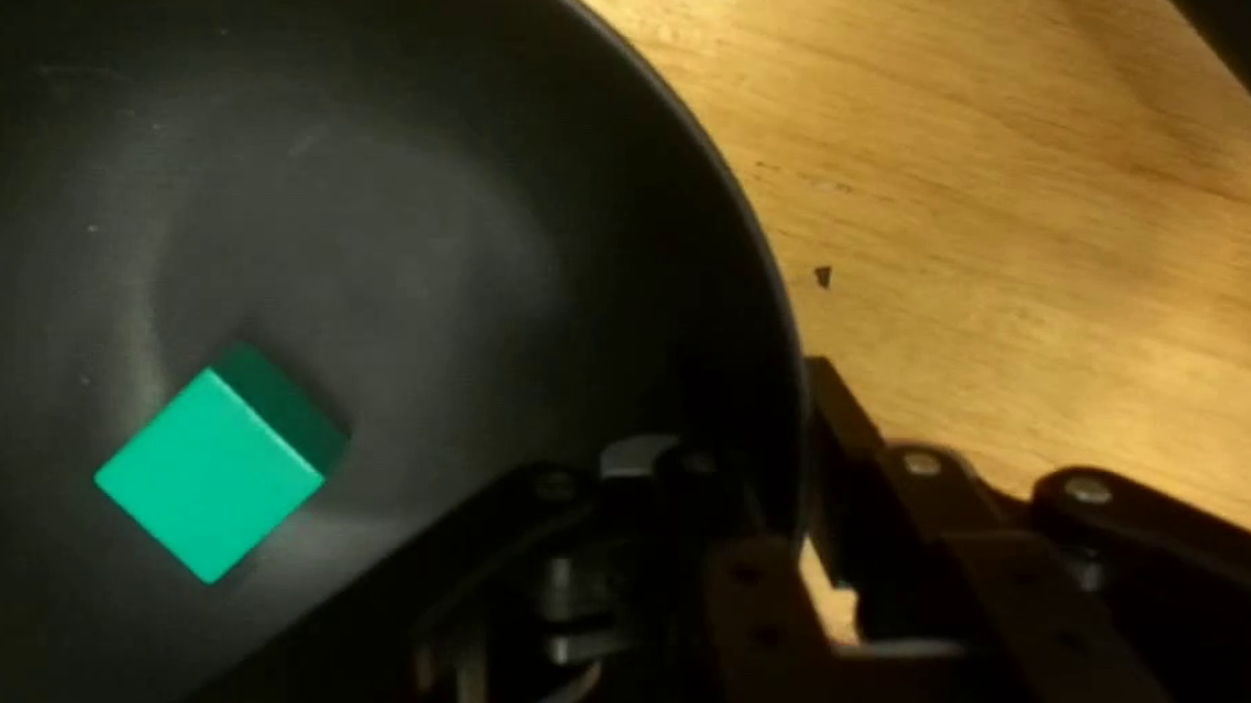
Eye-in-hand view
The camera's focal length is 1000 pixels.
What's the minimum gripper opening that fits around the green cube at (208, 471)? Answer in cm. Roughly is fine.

4 cm

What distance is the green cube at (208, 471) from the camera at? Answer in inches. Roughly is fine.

7 in

